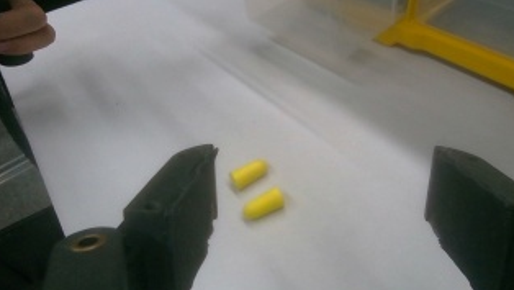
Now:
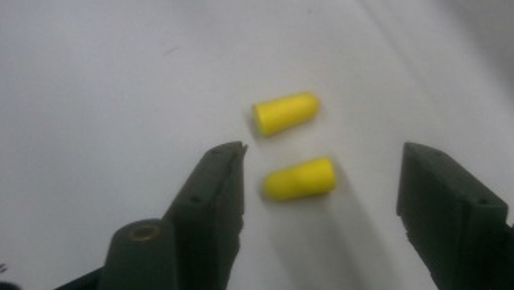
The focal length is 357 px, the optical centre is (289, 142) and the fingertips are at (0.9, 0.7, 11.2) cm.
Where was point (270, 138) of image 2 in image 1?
[243, 190]
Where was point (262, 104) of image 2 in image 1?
[234, 170]
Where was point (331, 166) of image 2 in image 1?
[280, 192]
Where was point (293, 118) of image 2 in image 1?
[254, 174]
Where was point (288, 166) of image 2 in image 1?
[256, 202]
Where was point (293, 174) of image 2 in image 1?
[257, 200]
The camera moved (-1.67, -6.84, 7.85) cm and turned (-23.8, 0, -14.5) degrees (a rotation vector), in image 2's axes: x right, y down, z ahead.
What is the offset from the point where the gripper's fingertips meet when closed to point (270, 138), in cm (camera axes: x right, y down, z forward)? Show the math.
In image 1: (243, 190)
Lens distortion: small
With the camera's turn undone = (243, 190) rotated by (23.8, 0, 14.5) degrees = (250, 26)
Shift in y = 26 - 138 = -112 px
Pixels from centre = 26 - 142 = -116 px
Depth = (focal length × move down - pixels from centre × move ahead) / shift = (357 × (-6.84) - (-116) × 7.85) / (-112) = (-2441.88 - (-910.6)) / (-112) = -1531.28 / (-112) = 13.7 cm
Right of the camera = (x - centre x) × depth / focal length = (270 - 289) × 13.7 / 357 = -0.7 cm
Down from the camera = (y - centre y) × depth / focal length = (138 - 142) × 13.7 / 357 = -0.2 cm
From the fingertips = (right, down, depth) - fingertips = (-0.7, -0.2, 13.7) - (0.9, 0.7, 11.2) = (-1.6, -0.9, 2.5) cm
If I closed now, would that point be between the fingertips? no
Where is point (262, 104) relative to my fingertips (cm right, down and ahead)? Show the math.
In image 1: (234, 170)
Lens distortion: small
With the camera's turn undone = (234, 170) rotated by (23.8, 0, 14.5) degrees = (245, 2)
Shift in y = 2 - 104 = -102 px
Pixels from centre = 2 - 142 = -140 px
Depth = (focal length × move down - pixels from centre × move ahead) / shift = (357 × (-6.84) - (-140) × 7.85) / (-102) = (-2441.88 - (-1099)) / (-102) = -1342.88 / (-102) = 13.2 cm
Right of the camera = (x - centre x) × depth / focal length = (262 - 289) × 13.2 / 357 = -1.0 cm
Down from the camera = (y - centre y) × depth / focal length = (104 - 142) × 13.2 / 357 = -1.4 cm
From the fingertips = (right, down, depth) - fingertips = (-1.0, -1.4, 13.2) - (0.9, 0.7, 11.2) = (-1.9, -2.1, 2.0) cm
If I closed now, would that point be between the fingertips? no
